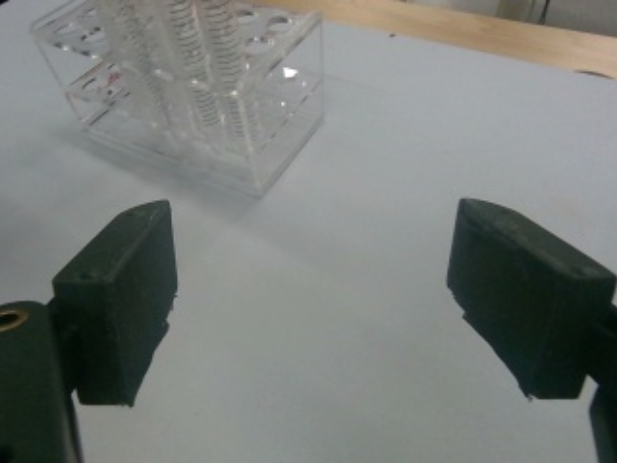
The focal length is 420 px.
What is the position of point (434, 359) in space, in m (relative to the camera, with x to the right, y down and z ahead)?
(0.054, 0.055, 0.185)

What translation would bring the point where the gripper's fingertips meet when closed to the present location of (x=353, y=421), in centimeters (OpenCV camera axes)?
(1.6, 7.0, 5.7)

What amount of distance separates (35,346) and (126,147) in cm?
24.5

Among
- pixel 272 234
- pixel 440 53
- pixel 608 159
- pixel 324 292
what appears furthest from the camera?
pixel 440 53

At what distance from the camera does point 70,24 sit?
0.242 meters

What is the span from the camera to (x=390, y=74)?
31.6 cm

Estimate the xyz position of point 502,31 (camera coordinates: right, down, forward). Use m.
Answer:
(0.173, -0.180, 0.385)

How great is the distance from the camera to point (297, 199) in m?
0.243

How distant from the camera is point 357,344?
0.189 meters

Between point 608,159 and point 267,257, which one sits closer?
point 267,257

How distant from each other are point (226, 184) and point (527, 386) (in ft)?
0.669

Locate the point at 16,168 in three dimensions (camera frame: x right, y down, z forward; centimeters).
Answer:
(-19.6, -4.2, 26.8)

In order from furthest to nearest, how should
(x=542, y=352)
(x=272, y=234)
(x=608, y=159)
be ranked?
1. (x=608, y=159)
2. (x=272, y=234)
3. (x=542, y=352)

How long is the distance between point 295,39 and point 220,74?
0.049 metres

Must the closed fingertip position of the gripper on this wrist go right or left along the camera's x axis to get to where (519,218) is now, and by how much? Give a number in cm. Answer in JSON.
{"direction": "right", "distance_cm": 4.3}

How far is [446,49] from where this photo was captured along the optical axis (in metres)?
0.332

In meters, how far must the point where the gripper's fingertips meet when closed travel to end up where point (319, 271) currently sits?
0.102

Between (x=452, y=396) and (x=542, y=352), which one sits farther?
(x=452, y=396)

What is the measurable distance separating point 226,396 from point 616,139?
26.8 cm

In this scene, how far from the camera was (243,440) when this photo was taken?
16.6 cm

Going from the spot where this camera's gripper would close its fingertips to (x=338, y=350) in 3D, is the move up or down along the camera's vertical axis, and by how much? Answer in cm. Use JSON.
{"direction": "down", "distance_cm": 4.6}

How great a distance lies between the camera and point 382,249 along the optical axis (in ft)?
0.723

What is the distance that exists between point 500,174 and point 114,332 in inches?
9.29

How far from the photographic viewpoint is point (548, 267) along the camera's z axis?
0.075m

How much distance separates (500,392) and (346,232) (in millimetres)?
102

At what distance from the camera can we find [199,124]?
0.225 metres

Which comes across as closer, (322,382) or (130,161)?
(322,382)
